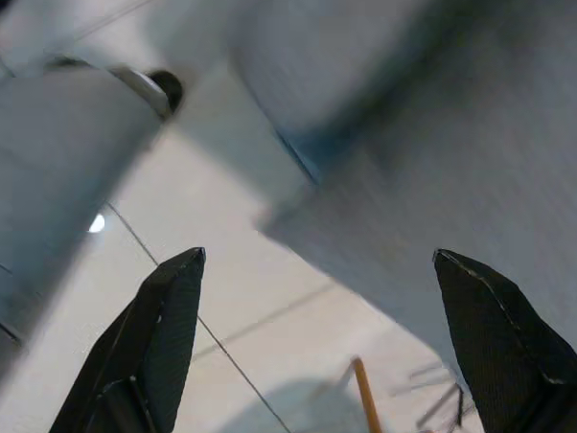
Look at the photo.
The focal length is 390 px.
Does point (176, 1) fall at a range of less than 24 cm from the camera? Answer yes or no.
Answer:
no
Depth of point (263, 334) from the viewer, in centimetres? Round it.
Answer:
77 cm
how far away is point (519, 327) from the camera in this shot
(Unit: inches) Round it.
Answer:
3 in
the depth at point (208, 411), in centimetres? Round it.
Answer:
81 cm
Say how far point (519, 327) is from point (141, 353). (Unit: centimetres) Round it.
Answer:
7 cm
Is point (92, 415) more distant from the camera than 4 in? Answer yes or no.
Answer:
no
